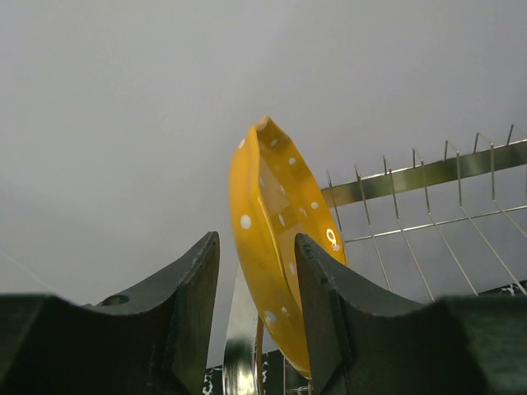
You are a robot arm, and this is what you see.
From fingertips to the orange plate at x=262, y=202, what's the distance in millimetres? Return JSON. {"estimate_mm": 19}
